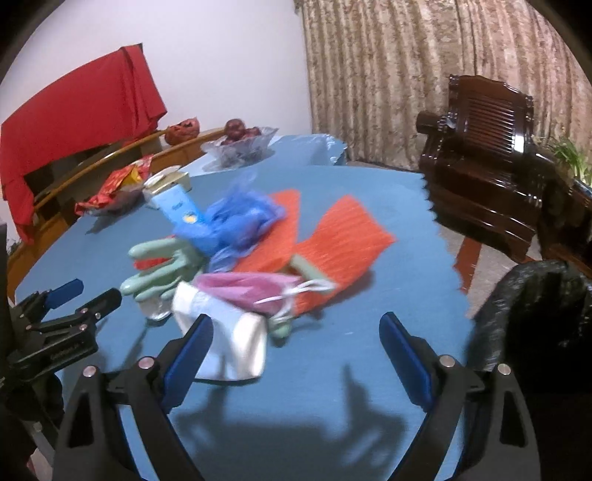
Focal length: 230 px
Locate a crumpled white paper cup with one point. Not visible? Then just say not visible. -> (x=236, y=344)
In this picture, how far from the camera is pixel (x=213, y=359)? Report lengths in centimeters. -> 15.6
